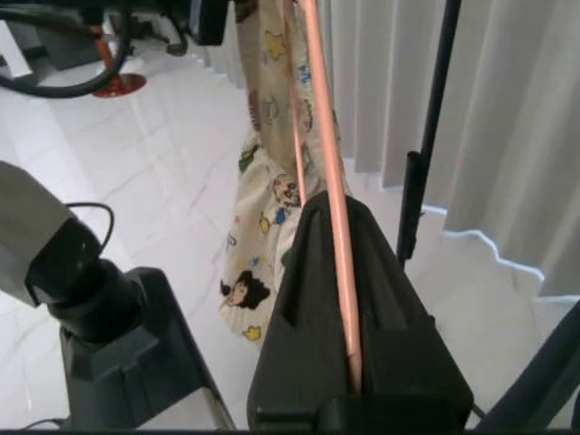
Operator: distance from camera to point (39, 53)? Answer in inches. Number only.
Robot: 124.1
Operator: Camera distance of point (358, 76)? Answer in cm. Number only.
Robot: 161.8
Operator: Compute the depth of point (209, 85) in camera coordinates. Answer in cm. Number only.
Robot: 276.3
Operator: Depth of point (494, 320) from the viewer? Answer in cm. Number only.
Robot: 126.8
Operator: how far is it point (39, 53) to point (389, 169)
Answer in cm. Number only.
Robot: 305.2
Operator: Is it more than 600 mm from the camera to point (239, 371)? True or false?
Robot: true
